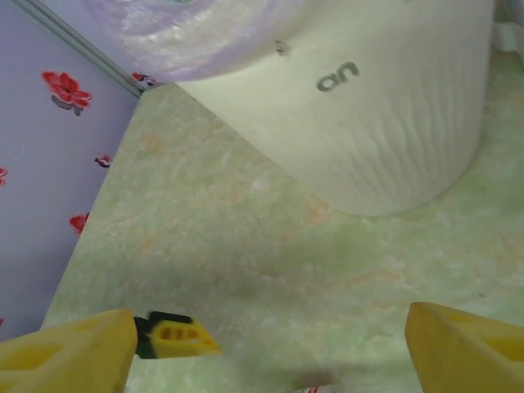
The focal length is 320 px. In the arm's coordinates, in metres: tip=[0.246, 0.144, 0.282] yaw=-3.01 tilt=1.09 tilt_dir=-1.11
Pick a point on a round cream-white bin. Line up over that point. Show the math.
Round cream-white bin: pixel (364, 102)
Going straight down, the gripper lands at: (429, 368)
Error right in the image ≈ 0.032 m (measured in the arm's xy plane; from this camera angle, the point appears left of the landing spot)
Error up in the image ≈ 0.137 m
Image right, in the arm's axes = (cos(yaw), sin(yaw)) = (cos(-3.01), sin(-3.01)) = (-0.991, -0.131)
Image up, in the arm's axes = (-sin(yaw), cos(yaw)) = (0.131, -0.991)
Move = error right × image right + error up × image up = 0.032 × (-0.991, -0.131) + 0.137 × (0.131, -0.991) = (-0.014, -0.140) m
Target = tip + move = (0.246, 0.144) + (-0.014, -0.140) = (0.232, 0.004) m
Distance to move = √((-0.014)² + (-0.140)²) = 0.141 m
Lined up before moving (within 0.02 m)? 0.141 ≥ 0.02, so no
